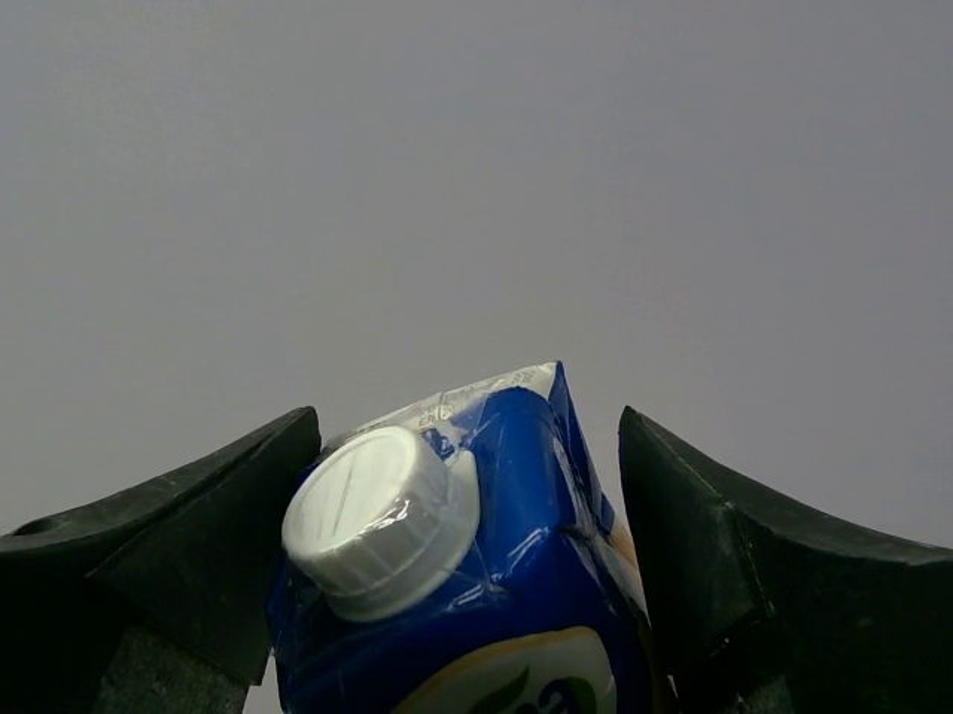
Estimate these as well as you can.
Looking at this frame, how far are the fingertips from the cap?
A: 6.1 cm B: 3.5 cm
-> A
